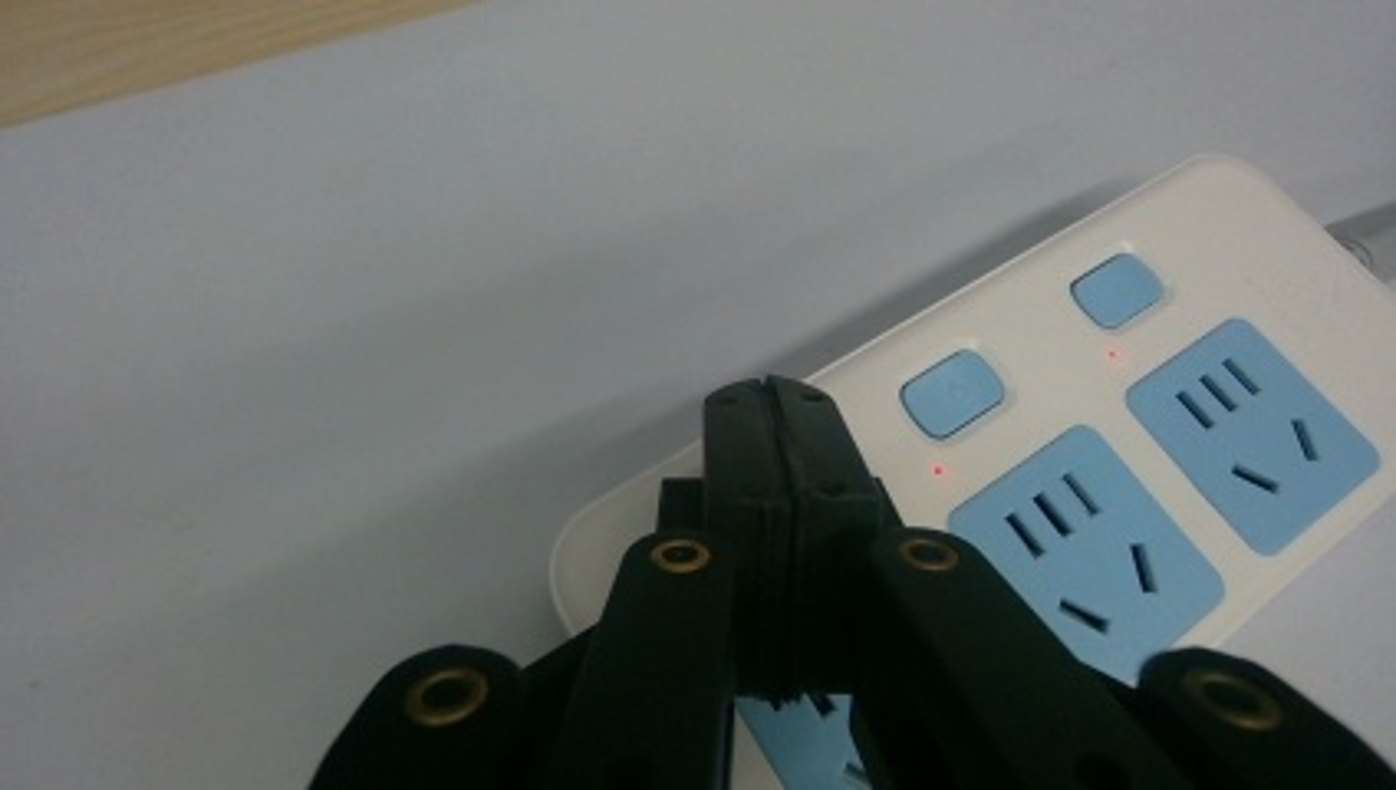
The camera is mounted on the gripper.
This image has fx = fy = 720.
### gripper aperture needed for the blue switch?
Around 11 mm, I'd say.

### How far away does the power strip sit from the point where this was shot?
131 mm.

